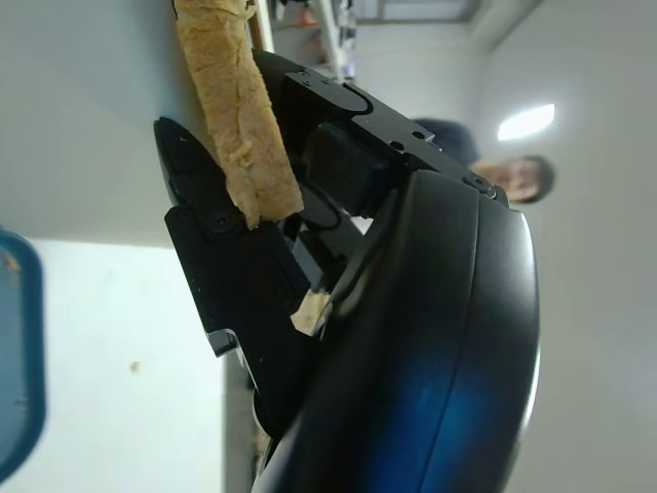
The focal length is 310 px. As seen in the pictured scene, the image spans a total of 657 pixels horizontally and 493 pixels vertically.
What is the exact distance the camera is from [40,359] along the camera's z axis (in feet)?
0.72

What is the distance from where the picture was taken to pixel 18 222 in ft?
0.68

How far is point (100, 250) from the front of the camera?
0.920ft

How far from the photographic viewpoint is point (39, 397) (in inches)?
8.74

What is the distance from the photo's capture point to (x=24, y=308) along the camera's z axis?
0.21m
